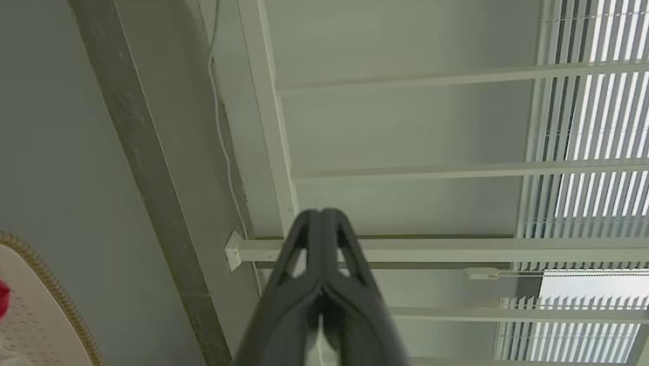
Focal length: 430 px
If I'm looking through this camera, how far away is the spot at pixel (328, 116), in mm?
1044 millimeters
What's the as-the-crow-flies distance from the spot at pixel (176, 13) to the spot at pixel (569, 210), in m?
0.929 meters
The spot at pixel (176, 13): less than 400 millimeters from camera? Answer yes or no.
no
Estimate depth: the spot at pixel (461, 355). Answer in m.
1.202 meters
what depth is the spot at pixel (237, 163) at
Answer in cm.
112.0 centimeters
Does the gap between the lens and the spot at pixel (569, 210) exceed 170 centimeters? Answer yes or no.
no
